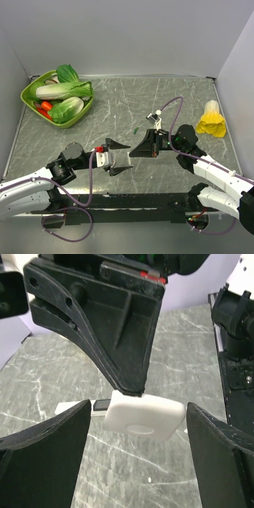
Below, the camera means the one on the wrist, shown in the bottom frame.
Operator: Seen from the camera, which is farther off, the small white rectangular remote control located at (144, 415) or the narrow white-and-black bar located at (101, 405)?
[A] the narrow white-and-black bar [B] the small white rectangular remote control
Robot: [A] the narrow white-and-black bar
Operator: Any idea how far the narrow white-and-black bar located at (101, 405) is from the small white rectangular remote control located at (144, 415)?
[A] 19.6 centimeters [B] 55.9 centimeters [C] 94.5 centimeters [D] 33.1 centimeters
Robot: [D] 33.1 centimeters
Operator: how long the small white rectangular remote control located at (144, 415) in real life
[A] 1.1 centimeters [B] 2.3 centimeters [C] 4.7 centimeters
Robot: [C] 4.7 centimeters
